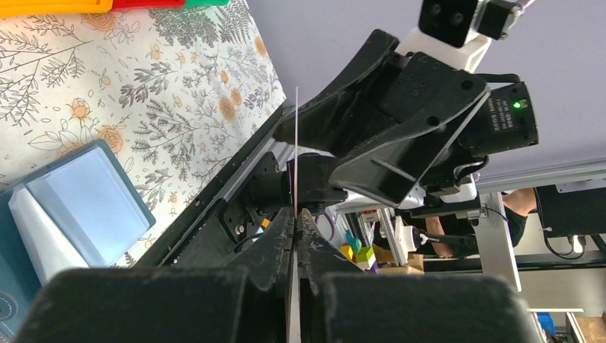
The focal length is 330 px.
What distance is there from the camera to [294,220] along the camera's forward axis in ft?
0.41

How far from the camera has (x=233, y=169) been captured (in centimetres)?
51.2

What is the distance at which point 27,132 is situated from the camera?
264 mm

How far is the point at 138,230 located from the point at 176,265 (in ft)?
0.23

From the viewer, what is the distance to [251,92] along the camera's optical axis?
60.6 centimetres

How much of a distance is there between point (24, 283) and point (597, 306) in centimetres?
395.9

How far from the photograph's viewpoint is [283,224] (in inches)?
4.63

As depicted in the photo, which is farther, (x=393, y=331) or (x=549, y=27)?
(x=549, y=27)

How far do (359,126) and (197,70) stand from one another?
315mm

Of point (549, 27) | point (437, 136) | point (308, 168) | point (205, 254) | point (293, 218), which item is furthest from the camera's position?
point (549, 27)

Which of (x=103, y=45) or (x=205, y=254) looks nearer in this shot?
(x=103, y=45)

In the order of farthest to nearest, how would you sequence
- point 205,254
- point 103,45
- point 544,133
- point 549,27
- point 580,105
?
point 544,133 → point 580,105 → point 549,27 → point 205,254 → point 103,45

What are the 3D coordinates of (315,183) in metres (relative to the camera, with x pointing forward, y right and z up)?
(0.451, 0.017, -0.016)

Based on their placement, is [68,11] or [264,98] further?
[264,98]

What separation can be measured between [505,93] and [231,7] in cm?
50.3

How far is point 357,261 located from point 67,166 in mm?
733

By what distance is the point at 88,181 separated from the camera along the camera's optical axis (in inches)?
11.34

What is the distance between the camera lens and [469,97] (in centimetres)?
20.7

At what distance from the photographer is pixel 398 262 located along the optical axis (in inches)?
55.01

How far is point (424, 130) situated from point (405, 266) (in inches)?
52.88

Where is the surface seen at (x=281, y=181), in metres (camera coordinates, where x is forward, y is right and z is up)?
(0.501, -0.033, -0.015)

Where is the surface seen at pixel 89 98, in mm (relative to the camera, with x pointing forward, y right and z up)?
(318, -210, 72)

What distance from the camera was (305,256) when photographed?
0.289 ft
